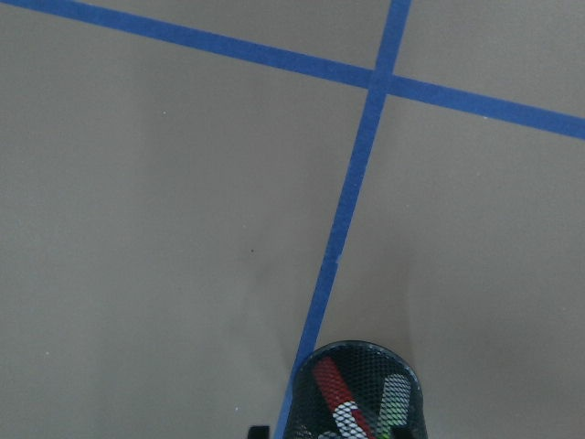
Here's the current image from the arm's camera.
Input: From the camera, how far is the point at column 93, row 230 in cm? Write numbers in words.
Output: twenty-eight centimetres
Input: How far from the camera would you say the point at column 494, row 374 is in cm? Write numbers in words.
Output: twenty-six centimetres
Input: How far from the camera would you say the point at column 292, row 310 is in cm? Write numbers in words.
Output: twenty-seven centimetres
Input: I'm checking: the point at column 440, row 289 further than 50 centimetres from the camera? (yes/no)
Output: no
Input: What's the depth to the point at column 85, row 384 in cm? Write numbers in words.
Output: thirty-one centimetres
Input: Where along the depth axis is the point at column 223, row 189, counting from the camera in cm? Write numbers in words.
Output: twenty-six centimetres
Input: So how far away from us is the point at column 462, row 303 in this picture in cm? Write numbers in words.
Output: twenty-five centimetres
